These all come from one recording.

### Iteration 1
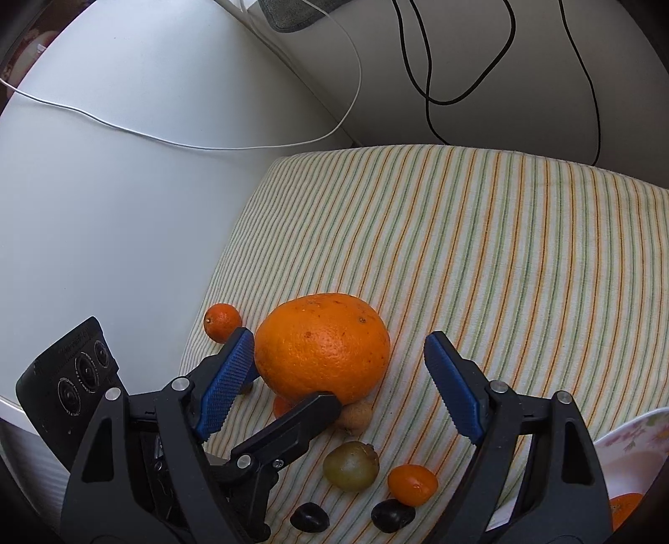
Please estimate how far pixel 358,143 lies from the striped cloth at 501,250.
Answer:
0.340 meters
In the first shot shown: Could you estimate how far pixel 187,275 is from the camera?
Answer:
0.282 meters

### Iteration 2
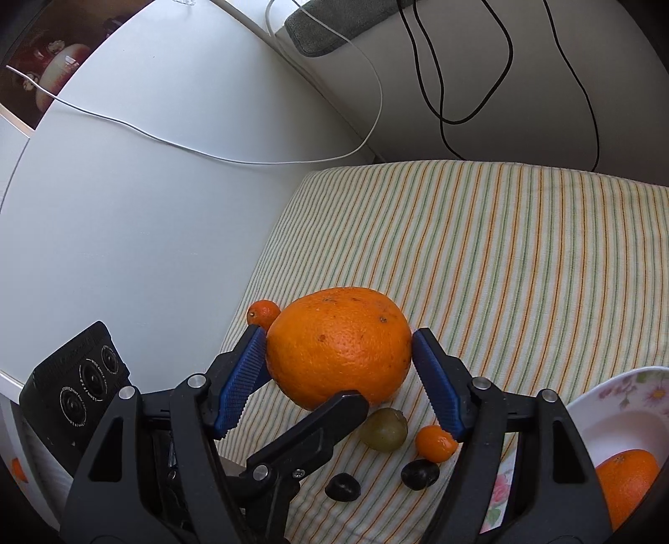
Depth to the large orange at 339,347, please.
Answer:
0.099 meters
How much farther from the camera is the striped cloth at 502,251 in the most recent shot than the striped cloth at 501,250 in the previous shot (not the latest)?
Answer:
0.028 meters
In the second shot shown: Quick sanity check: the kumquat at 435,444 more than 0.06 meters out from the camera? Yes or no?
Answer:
yes
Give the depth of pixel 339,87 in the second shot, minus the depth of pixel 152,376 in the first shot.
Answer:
0.074 meters
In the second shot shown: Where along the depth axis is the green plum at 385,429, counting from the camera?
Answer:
0.133 meters
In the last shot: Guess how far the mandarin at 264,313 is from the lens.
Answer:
0.257 meters
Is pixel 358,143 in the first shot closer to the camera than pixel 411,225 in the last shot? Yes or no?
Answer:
no
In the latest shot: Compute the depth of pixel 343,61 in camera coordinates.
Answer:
0.275 meters
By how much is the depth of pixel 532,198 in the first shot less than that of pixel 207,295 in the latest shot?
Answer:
0.193 meters
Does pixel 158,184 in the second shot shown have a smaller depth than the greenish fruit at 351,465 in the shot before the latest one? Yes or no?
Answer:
no
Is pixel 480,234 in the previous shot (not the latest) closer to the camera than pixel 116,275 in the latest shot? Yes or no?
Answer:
yes
